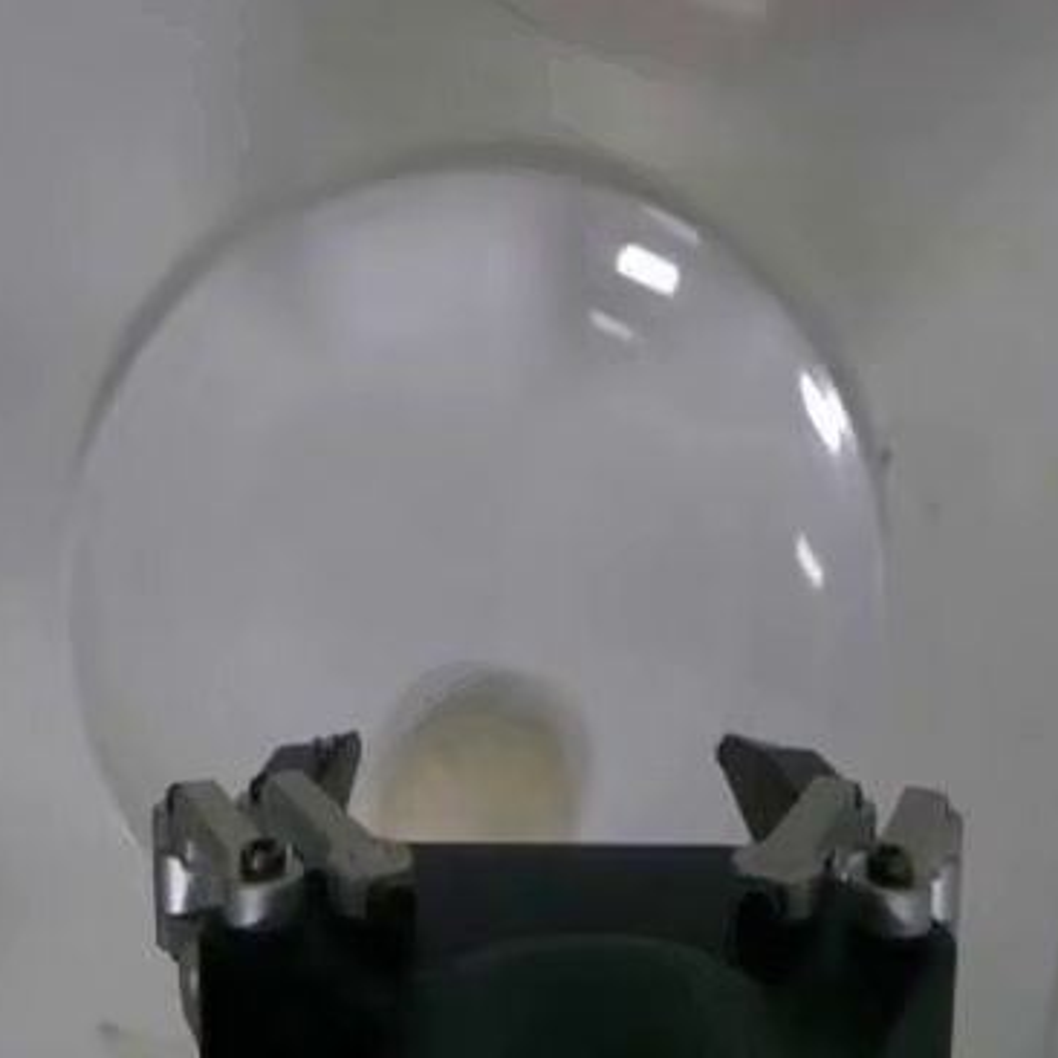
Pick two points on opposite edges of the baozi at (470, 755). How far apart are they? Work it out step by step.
Actual size ≈ 7.8 cm
Opposite edges: (385, 755), (579, 755)
Apparent size = 579 - 385 = 194 px
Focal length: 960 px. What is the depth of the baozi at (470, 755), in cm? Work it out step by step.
Distance = focal length * actual size / apparent size = 960 * 7.8 / 194 = 38.6 cm
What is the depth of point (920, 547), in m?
0.41
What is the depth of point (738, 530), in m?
0.40
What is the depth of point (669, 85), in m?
0.38
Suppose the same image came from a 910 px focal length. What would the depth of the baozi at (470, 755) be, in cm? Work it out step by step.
Distance = focal length * actual size / apparent size = 910 * 7.8 / 194 = 36.6 cm
